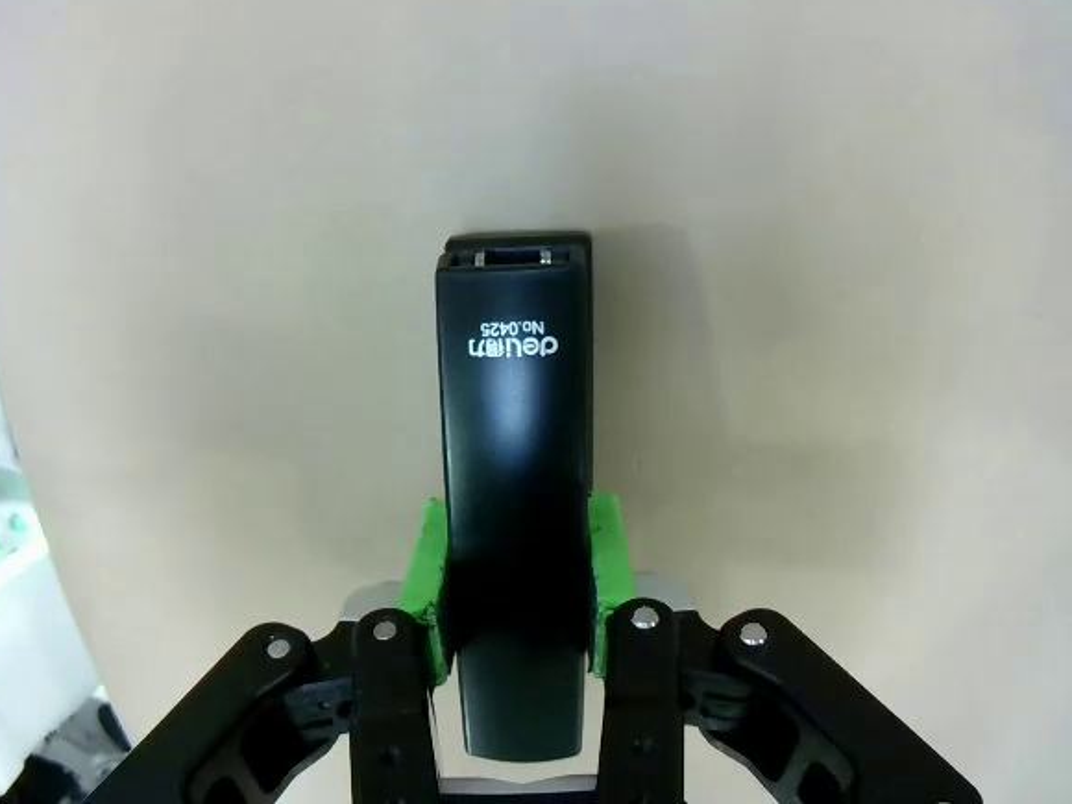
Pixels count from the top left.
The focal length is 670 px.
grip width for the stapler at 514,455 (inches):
1.1
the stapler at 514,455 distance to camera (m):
0.123
